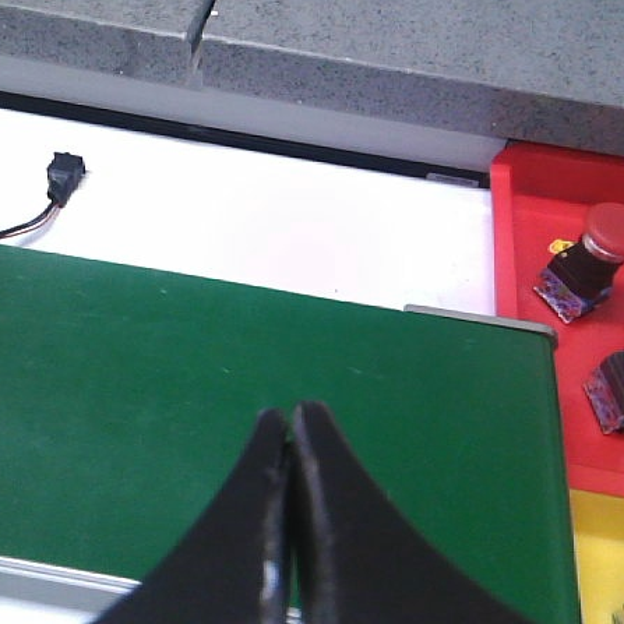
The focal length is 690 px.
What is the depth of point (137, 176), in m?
0.49
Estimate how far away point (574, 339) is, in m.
0.43
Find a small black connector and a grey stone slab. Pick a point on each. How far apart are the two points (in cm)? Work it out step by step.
Small black connector: pixel (64, 169), depth ≈ 47.5 cm
Grey stone slab: pixel (595, 52), depth ≈ 46.5 cm
Offset in the image plane ≈ 36.8 cm
Depth offset = 47.5 - 46.5 = 1.0 cm
Straight-line distance = sqrt(offset in the image plane^2 + depth offset^2) = sqrt(36.8^2 + 1.0^2) = 36.8 cm
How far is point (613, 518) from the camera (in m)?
0.35
